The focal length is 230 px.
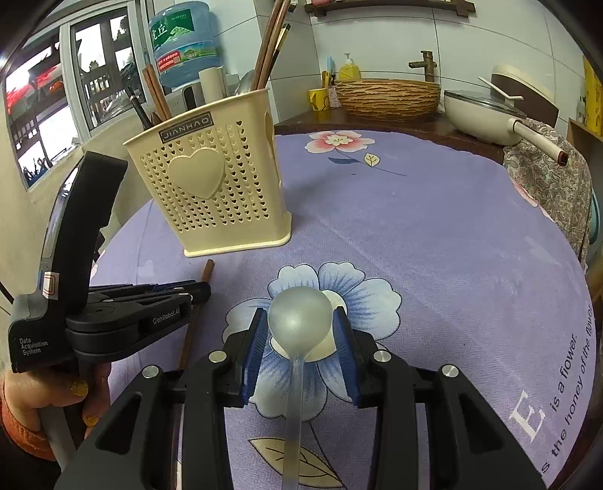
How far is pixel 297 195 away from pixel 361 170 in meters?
0.118

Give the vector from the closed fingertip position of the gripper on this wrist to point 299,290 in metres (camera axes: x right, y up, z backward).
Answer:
(-0.002, 0.015, -0.005)

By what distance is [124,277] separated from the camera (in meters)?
0.249

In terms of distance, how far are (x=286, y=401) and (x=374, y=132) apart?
1.923 ft

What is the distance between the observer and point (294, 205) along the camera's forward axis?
11.69 inches

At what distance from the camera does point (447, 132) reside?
50.6 cm

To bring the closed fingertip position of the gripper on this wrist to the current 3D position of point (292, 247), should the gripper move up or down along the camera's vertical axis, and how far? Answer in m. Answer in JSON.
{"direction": "up", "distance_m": 0.043}

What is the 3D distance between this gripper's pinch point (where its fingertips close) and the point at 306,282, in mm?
74

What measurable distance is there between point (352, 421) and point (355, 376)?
0.240 ft

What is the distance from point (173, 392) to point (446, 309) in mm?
181

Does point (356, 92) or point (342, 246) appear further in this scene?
point (356, 92)

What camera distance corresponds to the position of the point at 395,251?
0.209 metres

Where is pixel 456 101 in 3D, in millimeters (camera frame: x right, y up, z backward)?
(425, 415, -419)

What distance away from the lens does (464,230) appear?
20.5 centimetres

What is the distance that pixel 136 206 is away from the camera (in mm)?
839

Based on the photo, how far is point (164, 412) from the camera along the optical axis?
5.3 cm

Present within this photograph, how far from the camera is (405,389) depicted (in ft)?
0.191

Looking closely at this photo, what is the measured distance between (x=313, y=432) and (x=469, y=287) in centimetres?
16.4

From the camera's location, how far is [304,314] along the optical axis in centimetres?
12.2

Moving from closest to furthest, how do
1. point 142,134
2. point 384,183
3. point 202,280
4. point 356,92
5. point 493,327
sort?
point 493,327, point 142,134, point 202,280, point 384,183, point 356,92

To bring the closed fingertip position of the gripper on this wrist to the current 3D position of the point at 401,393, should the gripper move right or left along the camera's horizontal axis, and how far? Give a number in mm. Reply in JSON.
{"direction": "right", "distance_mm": 30}

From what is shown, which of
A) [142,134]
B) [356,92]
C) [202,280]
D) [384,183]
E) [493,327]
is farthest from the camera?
[356,92]

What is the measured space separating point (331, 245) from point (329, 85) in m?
1.034

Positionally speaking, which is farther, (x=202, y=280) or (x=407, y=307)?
(x=202, y=280)

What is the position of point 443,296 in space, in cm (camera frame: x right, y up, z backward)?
(11.5, -3.4, -15.9)

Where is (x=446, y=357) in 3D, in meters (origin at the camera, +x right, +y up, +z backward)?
(0.099, -0.070, -0.124)

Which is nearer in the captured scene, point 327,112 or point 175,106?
point 175,106
